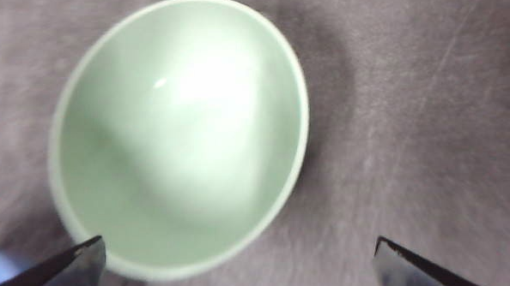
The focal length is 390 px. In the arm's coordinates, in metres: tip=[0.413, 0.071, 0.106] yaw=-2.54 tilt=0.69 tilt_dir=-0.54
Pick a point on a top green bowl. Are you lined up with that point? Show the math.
Top green bowl: at (179, 136)
Where the gripper would land if lowered vertically: (290, 255)
Gap right in the image ≈ -0.069 m
Gap up in the image ≈ 0.074 m
Image right, in the arm's axes = (cos(yaw), sin(yaw)) = (cos(-2.54), sin(-2.54)) = (-0.824, -0.566)
Image up, in the arm's axes = (-sin(yaw), cos(yaw)) = (0.566, -0.824)
Move = gap right × image right + gap up × image up = -0.069 × (-0.824, -0.566) + 0.074 × (0.566, -0.824) = (0.099, -0.022) m
Target = tip + move = (0.413, 0.071) + (0.099, -0.022) = (0.512, 0.049) m
Length of the move = √(0.099² + (-0.022)²) = 0.101 m
Lined up (within 0.02 m)? 0.101 ≥ 0.02, so no
